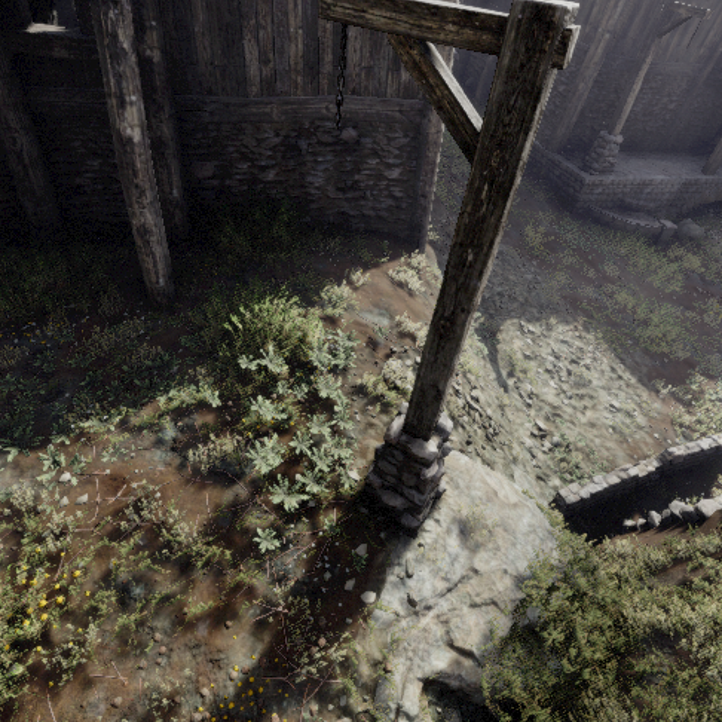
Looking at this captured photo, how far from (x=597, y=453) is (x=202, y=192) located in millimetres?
9134

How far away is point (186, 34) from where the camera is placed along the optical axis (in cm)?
691

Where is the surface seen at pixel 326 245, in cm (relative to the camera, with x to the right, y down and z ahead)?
(-69, -231, 925)

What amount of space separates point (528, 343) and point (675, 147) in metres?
13.1

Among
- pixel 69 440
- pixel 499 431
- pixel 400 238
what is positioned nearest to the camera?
pixel 69 440

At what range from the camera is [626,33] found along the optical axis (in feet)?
45.4

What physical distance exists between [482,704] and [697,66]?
2006 cm

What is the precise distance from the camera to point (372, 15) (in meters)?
2.71

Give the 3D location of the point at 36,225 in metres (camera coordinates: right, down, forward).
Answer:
(-5.57, -2.36, 8.04)

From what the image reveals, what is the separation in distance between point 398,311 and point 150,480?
4716 mm

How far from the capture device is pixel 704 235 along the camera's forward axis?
50.7 feet

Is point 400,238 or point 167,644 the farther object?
point 400,238

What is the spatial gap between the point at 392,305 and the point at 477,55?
1641 centimetres

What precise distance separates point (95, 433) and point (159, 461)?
2.93ft

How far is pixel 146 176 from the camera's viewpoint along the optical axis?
6.10 meters

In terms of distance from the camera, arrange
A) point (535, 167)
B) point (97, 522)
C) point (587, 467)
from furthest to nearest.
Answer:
point (535, 167) > point (587, 467) > point (97, 522)

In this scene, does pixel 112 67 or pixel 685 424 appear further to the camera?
pixel 685 424

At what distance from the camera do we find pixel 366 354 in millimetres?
7251

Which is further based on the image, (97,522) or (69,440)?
(69,440)

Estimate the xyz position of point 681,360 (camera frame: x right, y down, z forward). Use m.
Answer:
(8.13, -0.07, 12.03)

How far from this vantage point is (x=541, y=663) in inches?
192

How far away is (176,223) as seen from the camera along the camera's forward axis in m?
8.54

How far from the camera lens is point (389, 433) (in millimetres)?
4788
